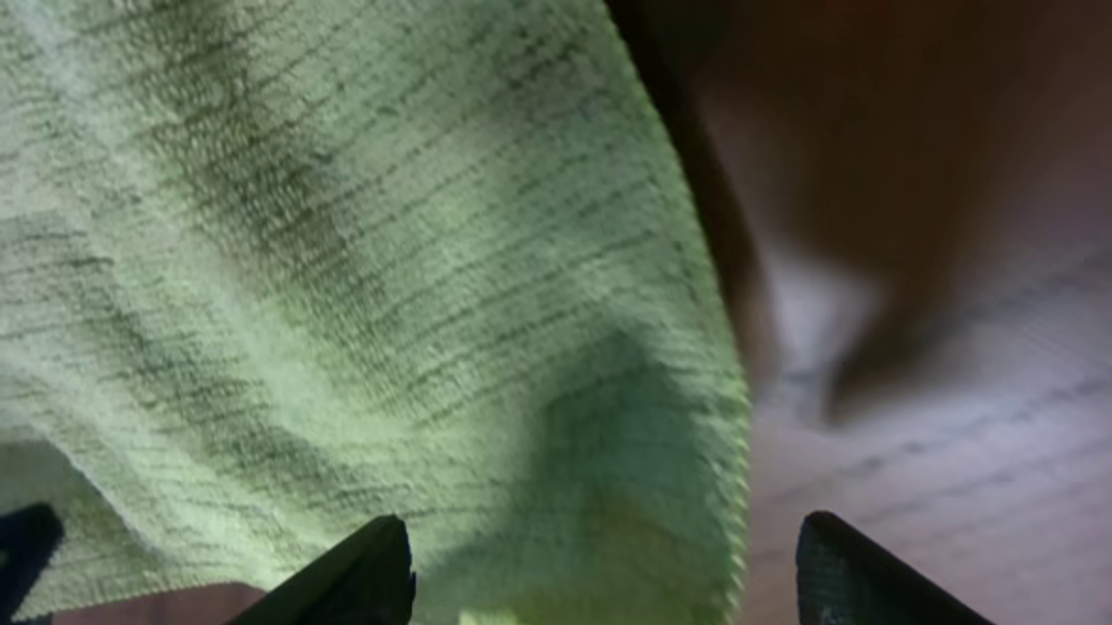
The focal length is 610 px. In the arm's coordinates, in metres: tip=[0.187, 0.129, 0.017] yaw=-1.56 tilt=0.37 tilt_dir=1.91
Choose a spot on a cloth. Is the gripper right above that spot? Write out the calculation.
Cloth: pixel (362, 309)
Spot straight below the gripper: (634, 473)
Error right in the picture ≈ -0.061 m
Error up in the picture ≈ 0.020 m
Picture right, in the arm's axes = (cos(yaw), sin(yaw)) = (cos(-1.56), sin(-1.56)) = (0.011, -1.000)
Picture up, in the arm's axes = (-sin(yaw), cos(yaw)) = (1.000, 0.011)
Move = error right × picture right + error up × picture up = -0.061 × (0.011, -1.000) + 0.020 × (1.000, 0.011) = (0.019, 0.061) m
Goal = tip + move = (0.187, 0.129) + (0.019, 0.061) = (0.206, 0.190) m
Length of the move = √(0.019² + 0.061²) = 0.064 m
Lined up (within 0.02 m)? 0.064 ≥ 0.02, so no
